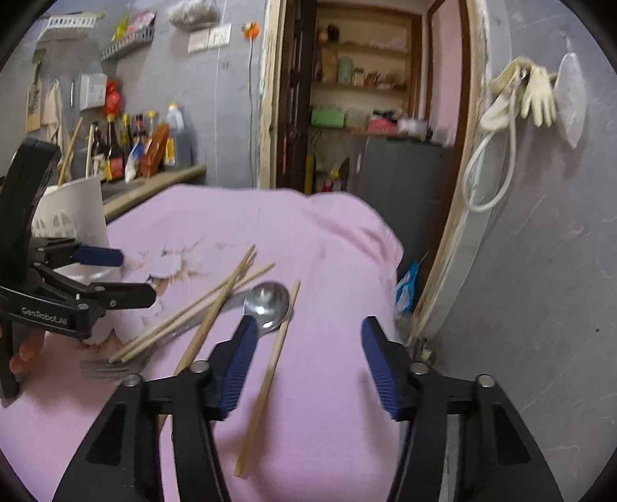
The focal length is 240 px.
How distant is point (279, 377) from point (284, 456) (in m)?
0.058

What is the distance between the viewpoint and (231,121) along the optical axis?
0.709m

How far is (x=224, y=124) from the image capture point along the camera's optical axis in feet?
2.347

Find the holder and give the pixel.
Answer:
(74, 212)

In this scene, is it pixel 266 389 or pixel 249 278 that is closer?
pixel 266 389

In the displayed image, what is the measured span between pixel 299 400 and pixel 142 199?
24.14 inches

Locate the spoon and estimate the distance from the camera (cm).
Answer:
(270, 302), 19.0 cm

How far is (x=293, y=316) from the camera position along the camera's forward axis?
20.2cm

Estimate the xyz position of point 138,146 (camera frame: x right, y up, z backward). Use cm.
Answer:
(-59.8, 37.4, -63.5)

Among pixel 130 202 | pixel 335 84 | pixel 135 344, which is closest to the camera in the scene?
pixel 135 344

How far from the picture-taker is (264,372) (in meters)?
0.151

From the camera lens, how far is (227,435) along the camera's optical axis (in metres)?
0.108

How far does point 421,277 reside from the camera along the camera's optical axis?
106.0cm

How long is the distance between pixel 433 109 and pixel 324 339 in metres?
1.826

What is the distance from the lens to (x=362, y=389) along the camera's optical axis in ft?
0.462

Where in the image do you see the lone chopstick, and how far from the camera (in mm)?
(270, 369), 150 mm

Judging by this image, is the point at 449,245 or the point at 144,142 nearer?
the point at 144,142

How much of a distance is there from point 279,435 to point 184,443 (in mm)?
94

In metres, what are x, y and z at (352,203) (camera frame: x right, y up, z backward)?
(0.075, 0.080, -0.401)

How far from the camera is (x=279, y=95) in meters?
0.693
